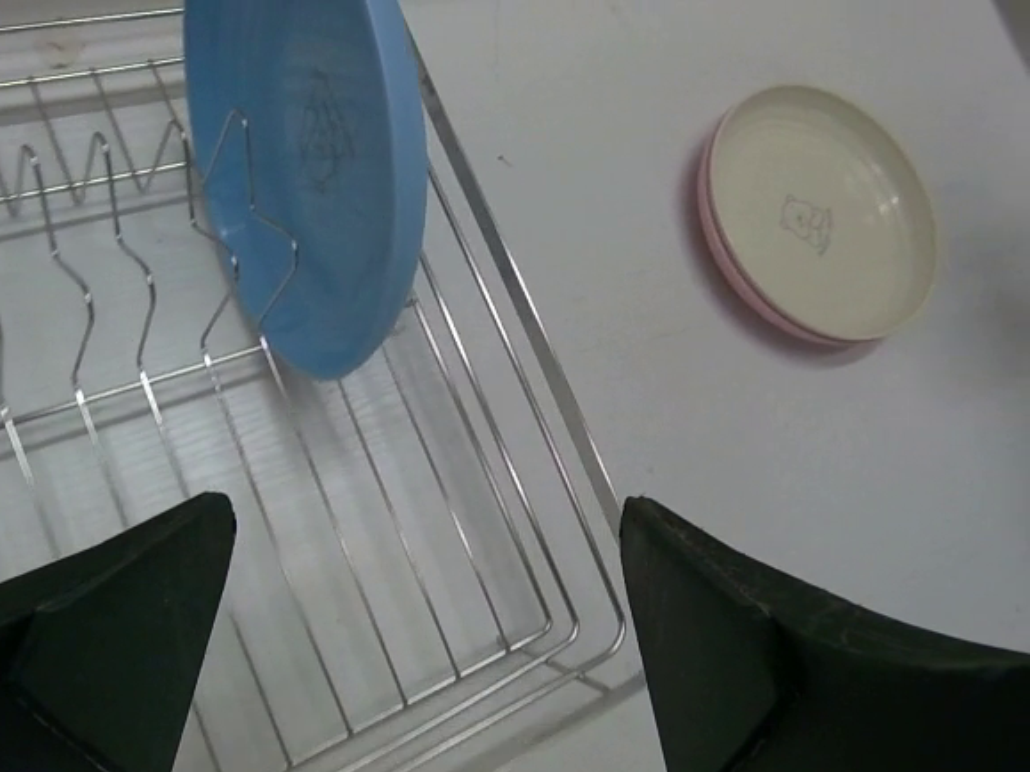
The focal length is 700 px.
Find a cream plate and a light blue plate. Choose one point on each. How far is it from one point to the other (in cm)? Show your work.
Cream plate: pixel (822, 205), depth ≈ 53.5 cm
Light blue plate: pixel (321, 72), depth ≈ 26.9 cm
Difference in the image plane ≈ 34.1 cm
Depth difference = 53.5 - 26.9 = 26.6 cm
Distance = √(difference in the image plane² + depth difference²) = √(34.1² + 26.6²) = 43.2 cm
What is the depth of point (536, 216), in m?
0.455
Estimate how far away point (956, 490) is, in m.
0.513
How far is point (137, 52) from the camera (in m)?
0.397
